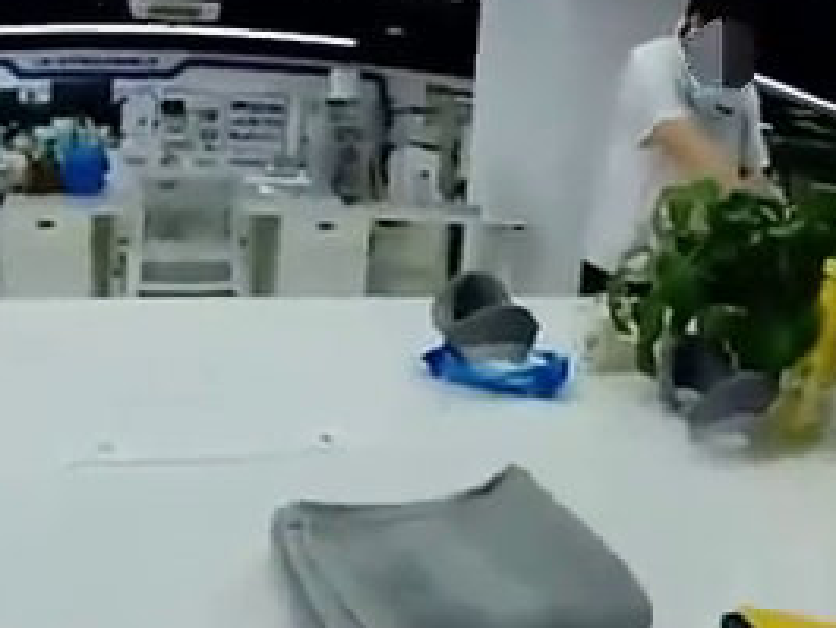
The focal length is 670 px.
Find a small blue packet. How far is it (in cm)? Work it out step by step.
Position in the image: (537, 377)
Edge pixels: (426, 367), (568, 375)
Apparent span = sqrt((568 - 426)**2 + (375 - 367)**2) = 142 px
True span ~ 17.2 cm
Distance from the camera = focal length * true span / apparent span = 670 * 17.2 / 142 = 81.2 cm
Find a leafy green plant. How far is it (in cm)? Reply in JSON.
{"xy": [733, 260], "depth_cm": 69.0}
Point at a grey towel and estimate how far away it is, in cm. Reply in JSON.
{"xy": [468, 591], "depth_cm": 32.9}
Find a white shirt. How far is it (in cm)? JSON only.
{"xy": [657, 83], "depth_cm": 153.5}
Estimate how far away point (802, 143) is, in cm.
500.4
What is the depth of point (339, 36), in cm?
576.2
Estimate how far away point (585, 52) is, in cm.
327.6
